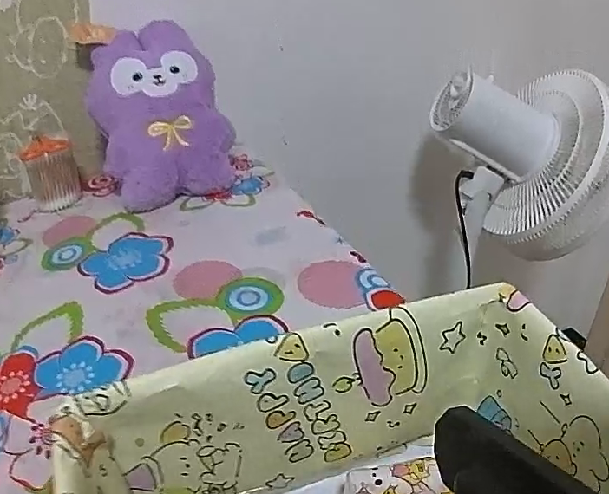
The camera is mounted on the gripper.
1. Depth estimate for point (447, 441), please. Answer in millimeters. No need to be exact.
Approx. 106 mm.
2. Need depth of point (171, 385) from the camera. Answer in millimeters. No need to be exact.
Approx. 180 mm.
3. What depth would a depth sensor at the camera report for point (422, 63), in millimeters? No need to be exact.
Approx. 753 mm.
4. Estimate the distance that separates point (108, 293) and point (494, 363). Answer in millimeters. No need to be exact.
Approx. 297 mm.
